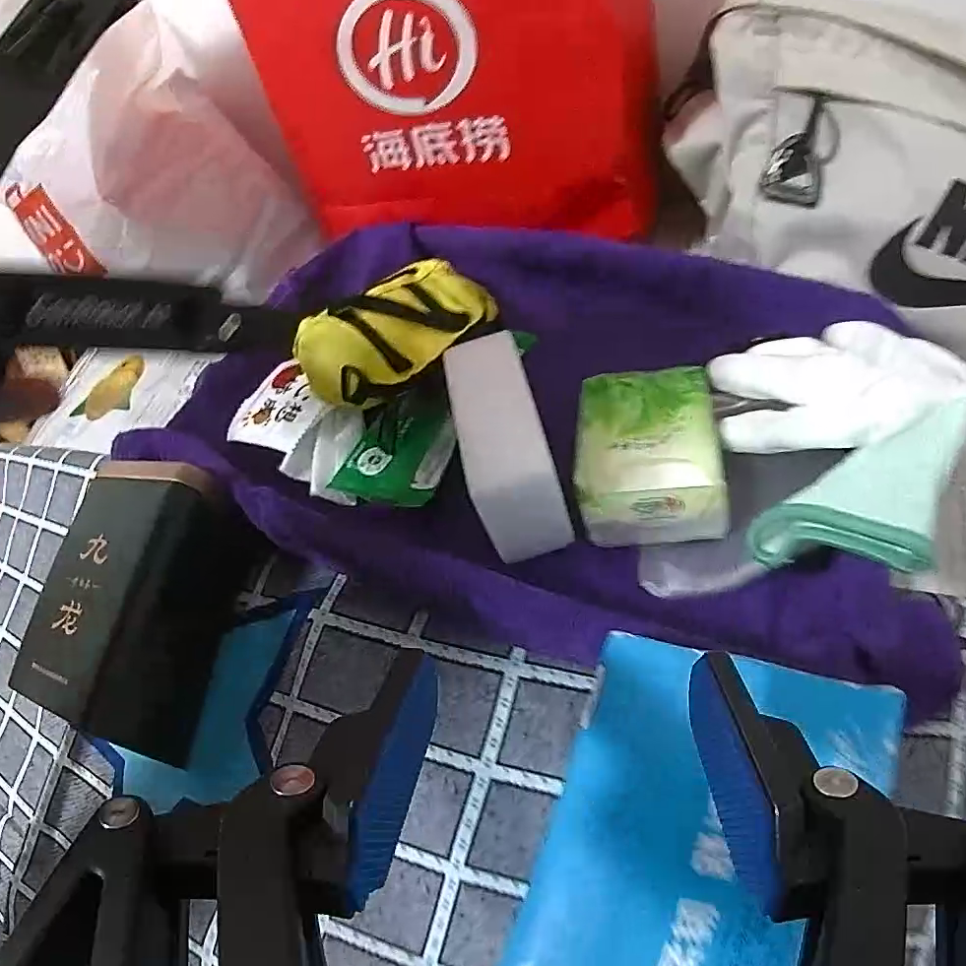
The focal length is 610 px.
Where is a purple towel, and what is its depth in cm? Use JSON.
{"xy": [602, 308], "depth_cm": 32.2}
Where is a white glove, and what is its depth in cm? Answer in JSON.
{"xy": [854, 388], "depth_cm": 19.7}
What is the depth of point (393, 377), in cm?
26.6
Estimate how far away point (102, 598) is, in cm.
18.9
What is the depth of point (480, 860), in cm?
18.3
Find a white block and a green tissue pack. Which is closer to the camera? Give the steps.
White block: pixel (509, 473), depth ≈ 20.5 cm
Green tissue pack: pixel (646, 473), depth ≈ 22.6 cm
Depths: 20.5 < 22.6
Closer: white block
